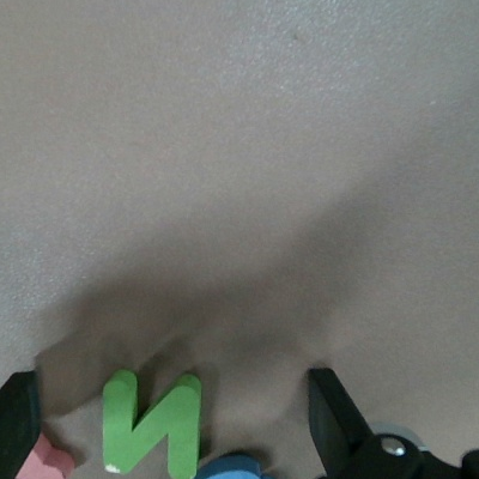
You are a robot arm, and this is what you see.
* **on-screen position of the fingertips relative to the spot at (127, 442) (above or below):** above
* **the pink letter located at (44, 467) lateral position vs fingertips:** left: 0.040 m
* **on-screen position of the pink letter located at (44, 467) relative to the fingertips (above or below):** below
